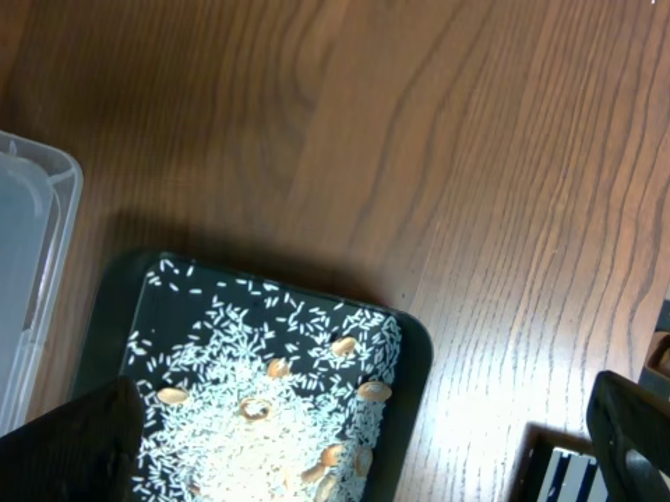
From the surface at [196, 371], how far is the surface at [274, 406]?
~5.4 cm.
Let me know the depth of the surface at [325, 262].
~29.4 cm.
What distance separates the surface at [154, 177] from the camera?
~28.6 cm.
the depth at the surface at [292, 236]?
~29.2 cm.
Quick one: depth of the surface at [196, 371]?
~28.7 cm.
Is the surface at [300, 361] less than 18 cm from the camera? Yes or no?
No.
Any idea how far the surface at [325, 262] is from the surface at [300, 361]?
~6.5 cm.
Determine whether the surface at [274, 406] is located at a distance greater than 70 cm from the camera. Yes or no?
No.
